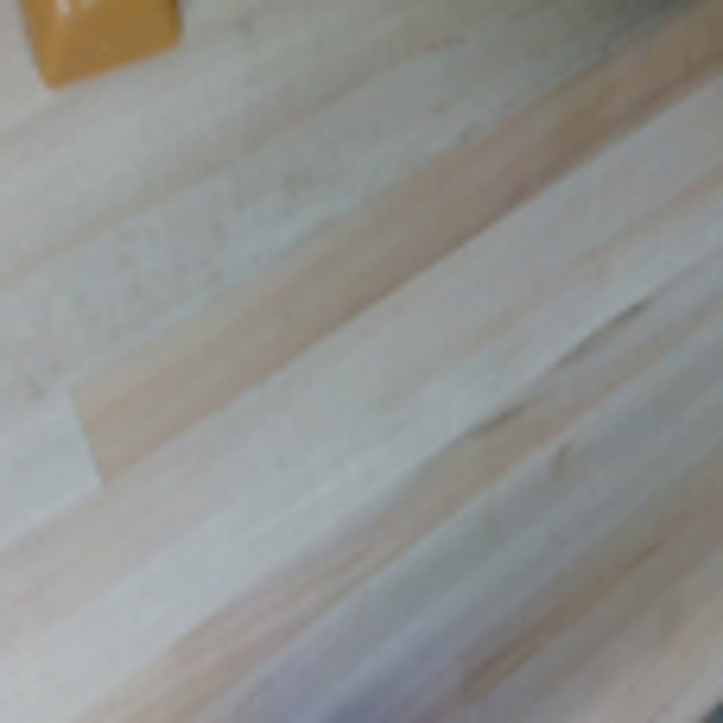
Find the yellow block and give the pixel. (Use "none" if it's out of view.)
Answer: column 104, row 9
